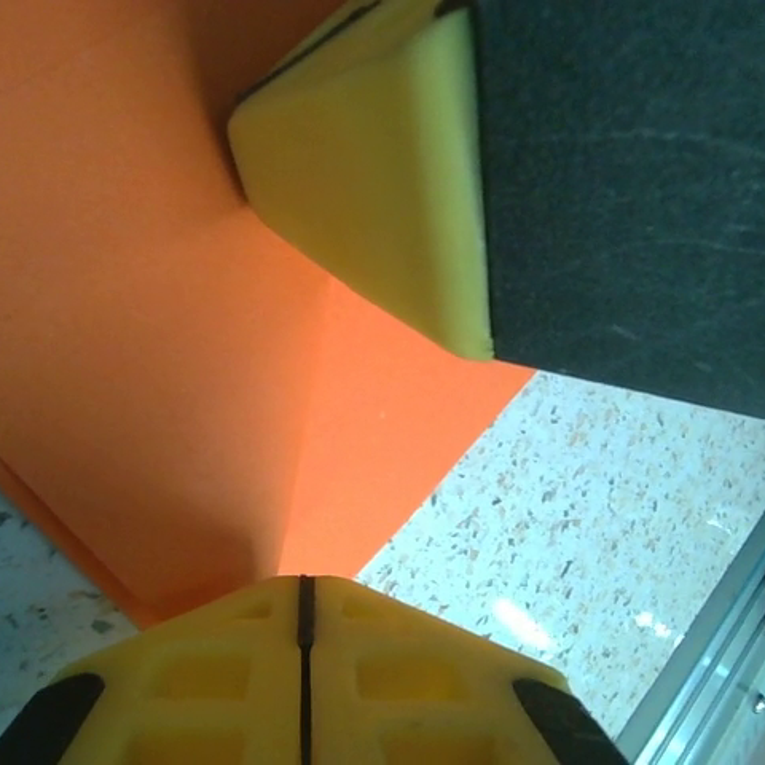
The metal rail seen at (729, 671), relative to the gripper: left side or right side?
right

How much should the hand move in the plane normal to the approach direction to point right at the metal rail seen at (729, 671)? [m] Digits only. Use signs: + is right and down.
0.194, 0.173

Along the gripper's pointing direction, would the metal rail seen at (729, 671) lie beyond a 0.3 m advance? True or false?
false

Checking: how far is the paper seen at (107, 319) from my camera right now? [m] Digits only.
0.079

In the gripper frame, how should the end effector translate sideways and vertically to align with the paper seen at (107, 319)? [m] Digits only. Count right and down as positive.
-0.026, -0.044

